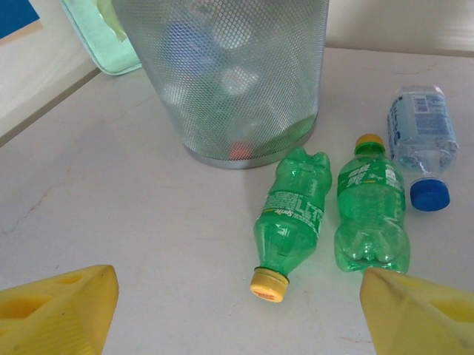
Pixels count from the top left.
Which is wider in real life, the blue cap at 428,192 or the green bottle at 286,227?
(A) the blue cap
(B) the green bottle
B
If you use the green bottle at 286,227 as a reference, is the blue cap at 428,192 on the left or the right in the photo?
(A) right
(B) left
A
